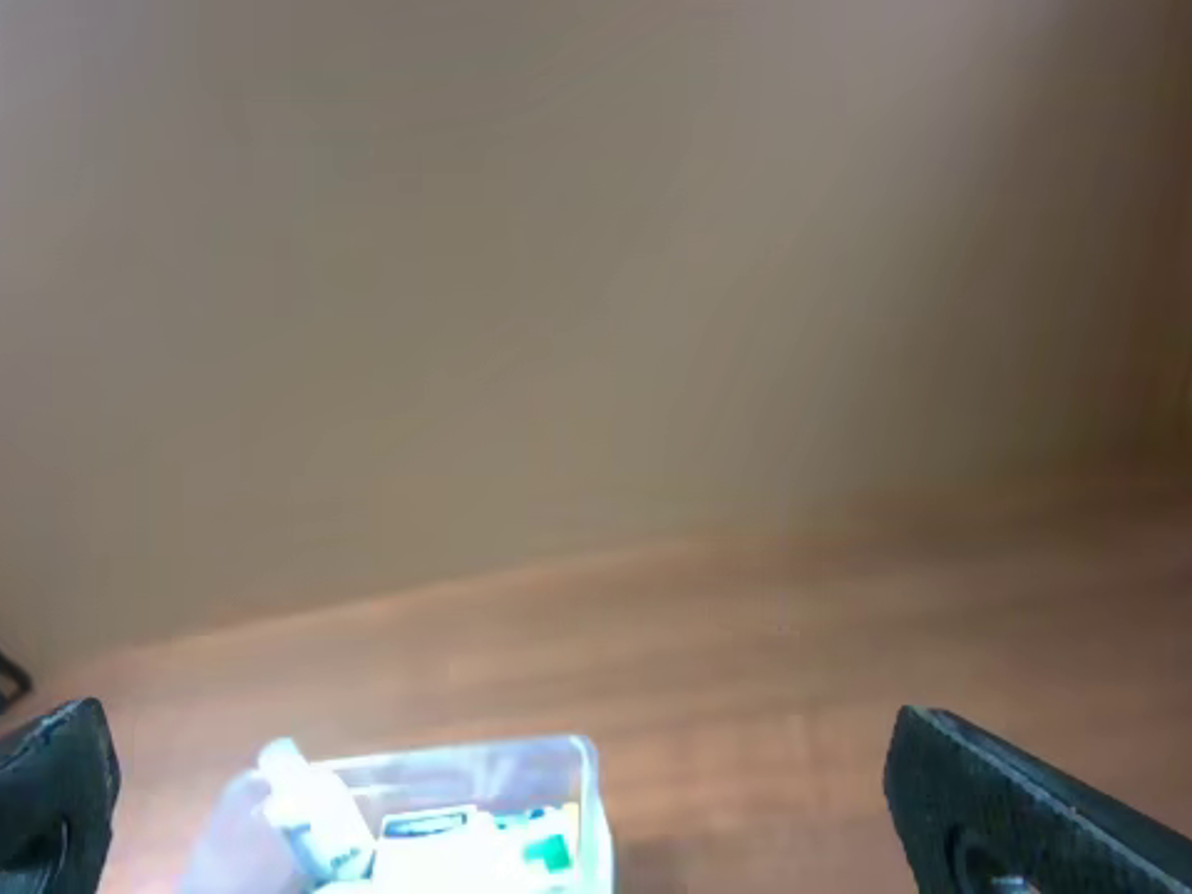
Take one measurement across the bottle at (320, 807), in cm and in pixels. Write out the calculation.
True size ≈ 5.8 cm
Endpoints: (283, 833), (346, 790)
Apparent size = √((346 - 283)² + (833 - 790)²) = 76 px
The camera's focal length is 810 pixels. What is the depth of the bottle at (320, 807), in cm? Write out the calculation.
Depth = focal length · true size / apparent size = 810 · 5.8 / 76 = 61.8 cm
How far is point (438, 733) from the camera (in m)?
0.78
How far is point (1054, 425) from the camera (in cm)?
83.9
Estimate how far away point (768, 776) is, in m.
0.63
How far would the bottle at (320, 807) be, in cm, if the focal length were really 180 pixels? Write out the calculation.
Depth = focal length · true size / apparent size = 180 · 5.8 / 76 = 13.7 cm
